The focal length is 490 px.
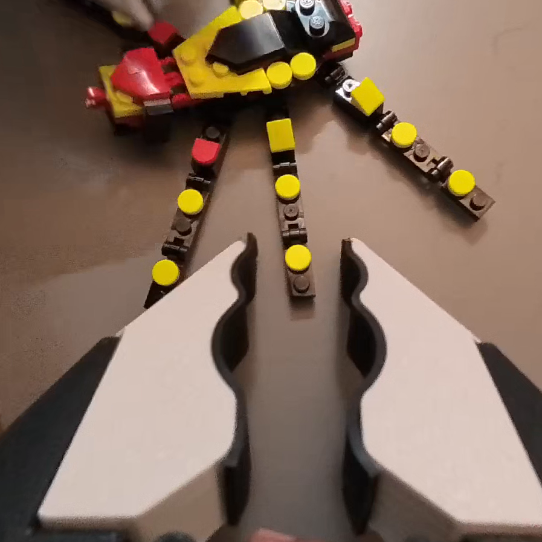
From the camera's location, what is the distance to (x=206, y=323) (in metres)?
0.098

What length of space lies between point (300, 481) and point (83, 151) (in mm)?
130

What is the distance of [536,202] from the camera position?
0.159 meters

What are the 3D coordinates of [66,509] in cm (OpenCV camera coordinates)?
(-2.6, 3.2, 6.5)

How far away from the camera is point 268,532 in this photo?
0.141 metres

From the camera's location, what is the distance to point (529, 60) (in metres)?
0.171

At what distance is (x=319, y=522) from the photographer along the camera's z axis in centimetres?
14.1

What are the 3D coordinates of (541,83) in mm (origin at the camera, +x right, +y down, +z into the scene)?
(97, -66, 169)

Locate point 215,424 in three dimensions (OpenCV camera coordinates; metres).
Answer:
(-0.008, 0.024, 0.076)

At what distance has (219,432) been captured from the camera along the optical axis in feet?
0.244

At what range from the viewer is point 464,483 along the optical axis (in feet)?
0.214

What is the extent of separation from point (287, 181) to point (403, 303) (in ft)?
0.229

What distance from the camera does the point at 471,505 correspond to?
62 millimetres

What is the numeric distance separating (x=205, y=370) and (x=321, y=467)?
0.249ft

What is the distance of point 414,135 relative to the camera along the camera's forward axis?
6.19 inches
